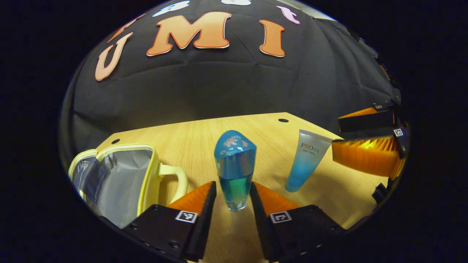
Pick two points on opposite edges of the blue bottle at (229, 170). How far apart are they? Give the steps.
Physical size ≈ 3.5 cm
Opposite edges: (216, 169), (253, 173)
Size in the image = √((253 − 216)² + (173 − 169)²) = 37 px
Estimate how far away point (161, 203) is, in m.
0.151
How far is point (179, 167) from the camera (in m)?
0.185
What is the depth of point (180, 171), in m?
0.176
